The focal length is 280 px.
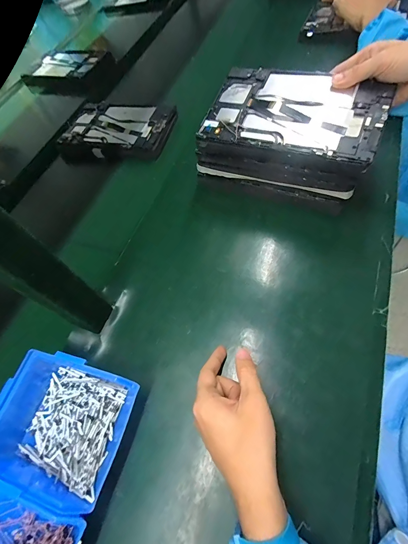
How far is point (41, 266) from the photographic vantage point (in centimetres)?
27.1

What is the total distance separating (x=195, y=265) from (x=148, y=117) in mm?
389

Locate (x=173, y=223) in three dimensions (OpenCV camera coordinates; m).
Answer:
(-0.052, -0.083, 0.472)

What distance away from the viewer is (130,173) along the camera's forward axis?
572mm

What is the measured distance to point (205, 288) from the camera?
0.413 m

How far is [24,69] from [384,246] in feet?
4.370

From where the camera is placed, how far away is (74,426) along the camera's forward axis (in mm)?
323

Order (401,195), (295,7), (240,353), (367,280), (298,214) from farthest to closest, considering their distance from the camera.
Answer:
(295,7)
(401,195)
(298,214)
(367,280)
(240,353)

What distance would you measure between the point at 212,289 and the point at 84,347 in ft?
0.635

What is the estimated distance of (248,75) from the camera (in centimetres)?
43.9

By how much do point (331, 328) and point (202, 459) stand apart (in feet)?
0.713

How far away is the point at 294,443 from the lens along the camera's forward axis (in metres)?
0.301

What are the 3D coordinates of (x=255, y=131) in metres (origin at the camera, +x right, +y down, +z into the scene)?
(0.073, -0.201, 0.401)

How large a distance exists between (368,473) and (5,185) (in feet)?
2.554

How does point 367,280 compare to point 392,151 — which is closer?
point 367,280

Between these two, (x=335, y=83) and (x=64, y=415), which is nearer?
(x=64, y=415)

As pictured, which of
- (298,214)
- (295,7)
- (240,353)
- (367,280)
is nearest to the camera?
(240,353)

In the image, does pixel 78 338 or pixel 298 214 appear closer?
pixel 78 338

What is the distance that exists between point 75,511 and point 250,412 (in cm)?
18.6

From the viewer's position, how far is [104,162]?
61.2cm

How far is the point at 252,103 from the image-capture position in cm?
41.6

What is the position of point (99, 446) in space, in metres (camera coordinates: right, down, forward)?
(-0.116, 0.194, 0.310)

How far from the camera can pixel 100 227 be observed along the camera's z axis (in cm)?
50.7
